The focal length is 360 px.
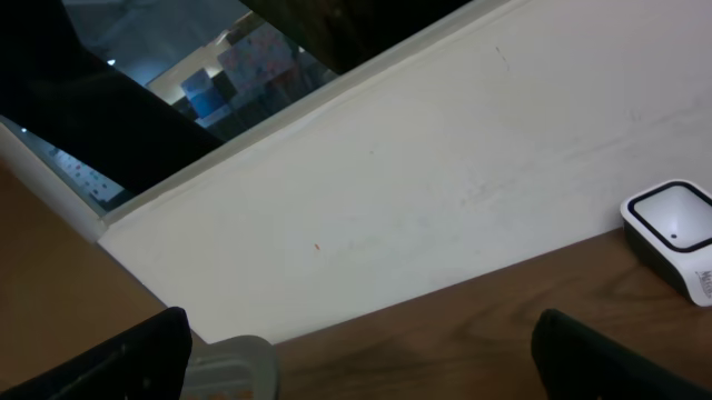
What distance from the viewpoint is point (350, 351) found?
59.9cm

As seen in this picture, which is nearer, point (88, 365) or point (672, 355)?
point (88, 365)

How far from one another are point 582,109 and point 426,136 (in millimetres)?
195

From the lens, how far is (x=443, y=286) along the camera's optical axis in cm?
60.8

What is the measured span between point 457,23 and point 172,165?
48.0 cm

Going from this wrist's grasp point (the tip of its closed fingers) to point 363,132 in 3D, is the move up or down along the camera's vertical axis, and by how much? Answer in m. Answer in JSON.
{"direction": "up", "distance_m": 0.126}

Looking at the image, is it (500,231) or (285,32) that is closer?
(285,32)

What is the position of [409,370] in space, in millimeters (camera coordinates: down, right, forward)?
(243, 73, 514)

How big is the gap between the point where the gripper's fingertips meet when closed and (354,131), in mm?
416

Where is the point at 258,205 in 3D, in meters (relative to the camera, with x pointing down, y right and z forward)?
(0.007, -0.156, 0.564)

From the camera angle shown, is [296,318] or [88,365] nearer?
[88,365]

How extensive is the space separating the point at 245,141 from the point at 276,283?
0.850 feet

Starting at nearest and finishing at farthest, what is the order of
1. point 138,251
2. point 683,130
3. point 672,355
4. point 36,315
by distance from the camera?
point 672,355, point 683,130, point 36,315, point 138,251

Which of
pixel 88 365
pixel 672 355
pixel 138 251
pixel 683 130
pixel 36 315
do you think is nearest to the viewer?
pixel 88 365

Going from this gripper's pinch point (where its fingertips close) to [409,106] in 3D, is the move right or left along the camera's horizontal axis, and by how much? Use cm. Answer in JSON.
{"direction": "right", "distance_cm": 6.7}

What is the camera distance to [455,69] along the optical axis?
0.44m

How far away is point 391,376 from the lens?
0.52m

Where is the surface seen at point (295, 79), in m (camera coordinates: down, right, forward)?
(-0.170, -0.089, 0.507)

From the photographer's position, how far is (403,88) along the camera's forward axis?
0.46m

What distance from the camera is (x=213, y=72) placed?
51.3 centimetres

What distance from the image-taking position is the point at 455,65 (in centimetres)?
43.9

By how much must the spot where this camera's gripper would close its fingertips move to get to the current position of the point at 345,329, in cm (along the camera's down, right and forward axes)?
(19.8, -2.3, 55.3)

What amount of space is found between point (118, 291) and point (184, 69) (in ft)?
1.30

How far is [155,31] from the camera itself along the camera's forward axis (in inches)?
19.30

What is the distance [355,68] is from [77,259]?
0.54 metres

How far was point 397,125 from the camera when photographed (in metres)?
0.48

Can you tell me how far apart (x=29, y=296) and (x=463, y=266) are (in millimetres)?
641
